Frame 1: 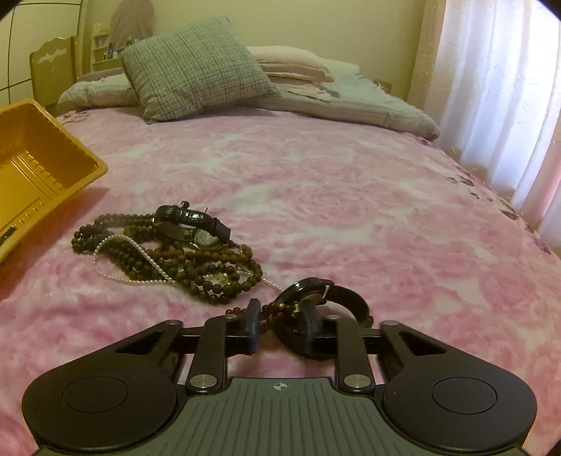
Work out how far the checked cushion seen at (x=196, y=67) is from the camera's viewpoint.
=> About 23.0 in from the camera.
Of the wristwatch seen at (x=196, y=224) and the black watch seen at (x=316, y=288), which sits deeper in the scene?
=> The wristwatch, I'd say.
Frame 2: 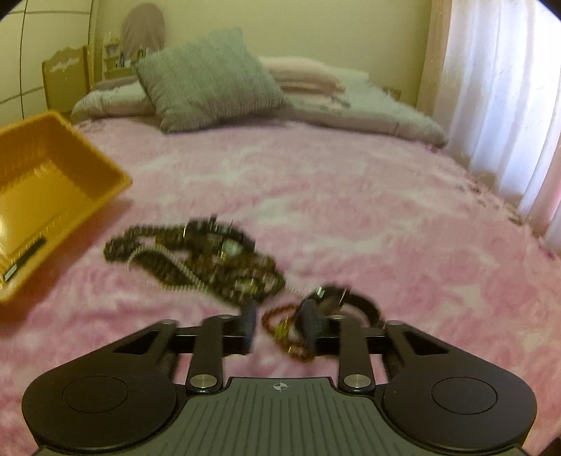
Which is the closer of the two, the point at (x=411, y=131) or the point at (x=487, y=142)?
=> Going with the point at (x=411, y=131).
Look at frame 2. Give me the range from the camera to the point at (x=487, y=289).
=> 9.7 in or so.
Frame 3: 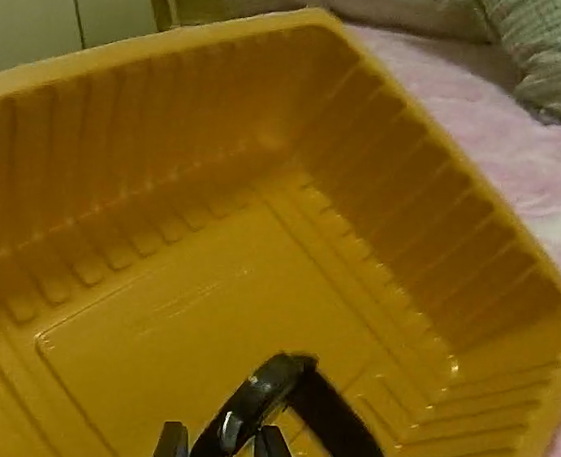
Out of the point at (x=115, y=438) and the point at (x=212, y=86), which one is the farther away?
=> Looks like the point at (x=212, y=86).
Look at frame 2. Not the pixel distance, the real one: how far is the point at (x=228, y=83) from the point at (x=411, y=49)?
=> My estimate is 74.9 in.
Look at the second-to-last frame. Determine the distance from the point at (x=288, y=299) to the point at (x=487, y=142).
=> Close to 62.2 in.
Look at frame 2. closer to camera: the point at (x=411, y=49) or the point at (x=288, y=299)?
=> That's the point at (x=288, y=299).
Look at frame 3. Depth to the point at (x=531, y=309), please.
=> 10.8 in or so.
